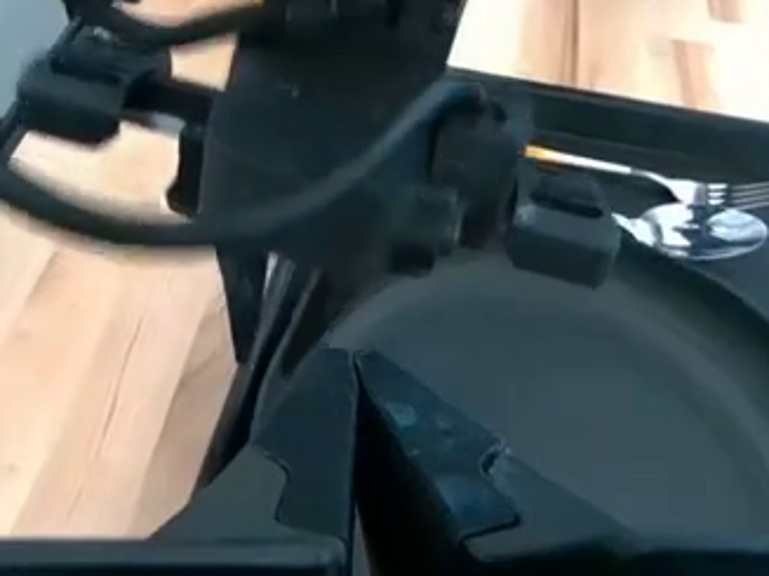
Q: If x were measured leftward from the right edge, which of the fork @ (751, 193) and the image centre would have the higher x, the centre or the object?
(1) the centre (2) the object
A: 1
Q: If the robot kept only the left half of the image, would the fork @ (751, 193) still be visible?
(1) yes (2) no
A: 2
